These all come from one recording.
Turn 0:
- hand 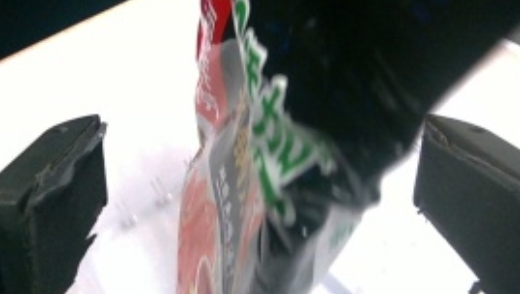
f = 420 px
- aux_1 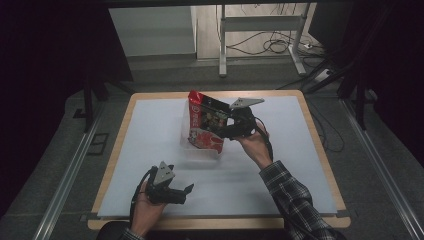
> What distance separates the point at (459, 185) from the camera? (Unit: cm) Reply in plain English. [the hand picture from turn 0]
That's 8.7 cm.
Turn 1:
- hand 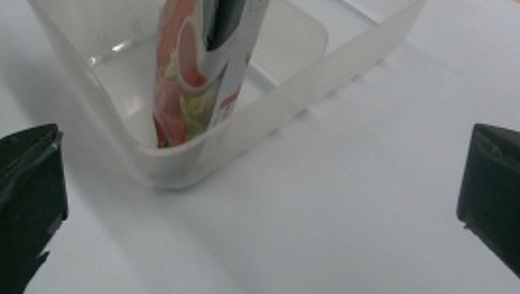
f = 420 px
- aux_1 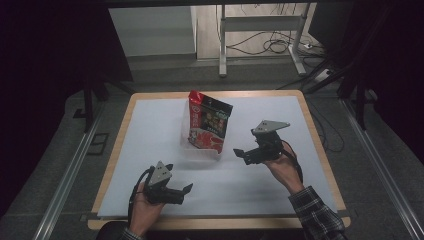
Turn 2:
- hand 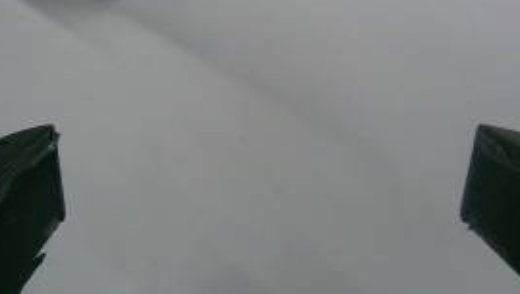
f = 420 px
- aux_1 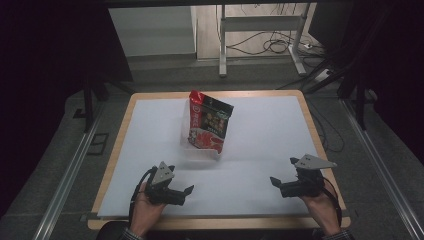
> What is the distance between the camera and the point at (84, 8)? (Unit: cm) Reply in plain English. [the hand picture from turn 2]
Around 25.8 cm.
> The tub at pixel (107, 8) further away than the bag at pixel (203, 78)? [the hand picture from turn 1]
yes
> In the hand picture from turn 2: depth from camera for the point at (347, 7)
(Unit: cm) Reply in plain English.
The camera is 27.4 cm from the point at (347, 7).
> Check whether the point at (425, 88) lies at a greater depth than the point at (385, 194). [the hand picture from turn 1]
yes
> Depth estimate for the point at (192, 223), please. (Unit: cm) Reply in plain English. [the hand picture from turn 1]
22.3 cm from the camera.
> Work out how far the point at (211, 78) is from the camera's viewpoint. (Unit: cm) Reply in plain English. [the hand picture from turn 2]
Somewhere near 23.1 cm.
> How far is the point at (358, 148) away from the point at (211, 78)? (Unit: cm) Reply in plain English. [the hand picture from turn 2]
Looks like 8.7 cm.
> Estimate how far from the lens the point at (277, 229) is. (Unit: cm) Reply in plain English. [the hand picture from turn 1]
22.4 cm.
